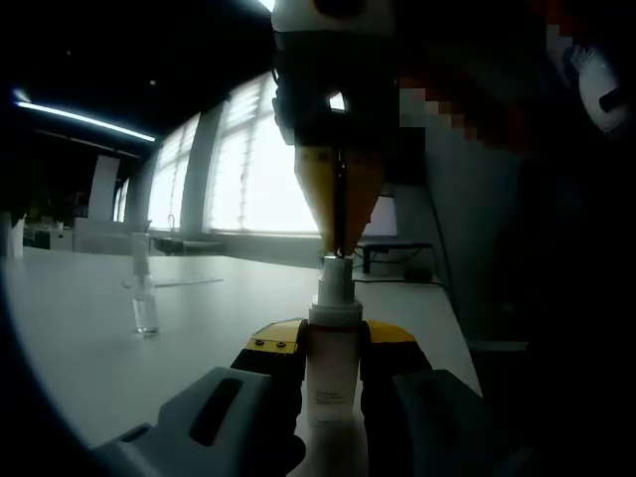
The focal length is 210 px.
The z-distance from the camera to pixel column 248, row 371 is 60 millimetres.
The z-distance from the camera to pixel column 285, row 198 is 1714 millimetres.
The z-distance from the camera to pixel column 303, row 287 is 557 millimetres.
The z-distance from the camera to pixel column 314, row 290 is 522 millimetres.
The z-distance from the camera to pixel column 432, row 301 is 390 millimetres.
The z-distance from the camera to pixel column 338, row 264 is 102 millimetres.
